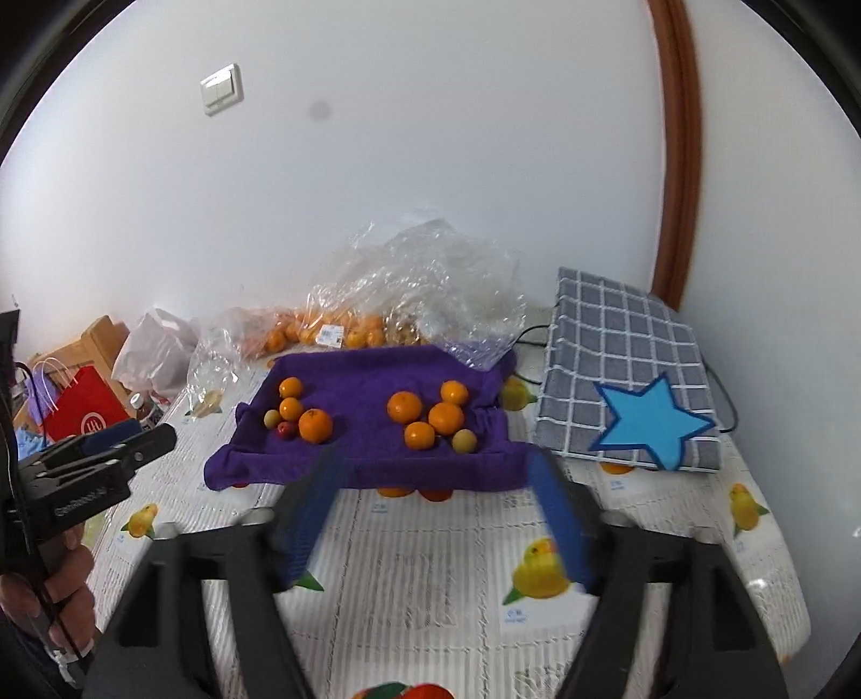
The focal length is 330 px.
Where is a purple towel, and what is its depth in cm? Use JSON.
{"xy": [354, 384], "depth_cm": 47.8}
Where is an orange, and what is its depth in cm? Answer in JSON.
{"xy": [404, 406], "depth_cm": 39.2}
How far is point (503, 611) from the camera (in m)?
0.213
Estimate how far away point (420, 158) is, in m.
0.471
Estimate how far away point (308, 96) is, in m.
0.389
